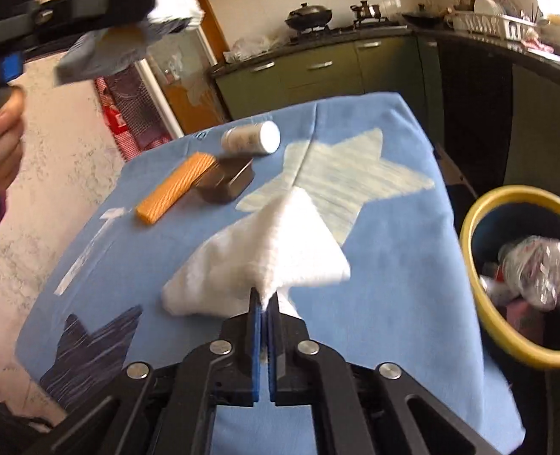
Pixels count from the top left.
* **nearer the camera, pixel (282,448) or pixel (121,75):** pixel (282,448)
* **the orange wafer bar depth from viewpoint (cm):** 35
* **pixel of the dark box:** (226,182)
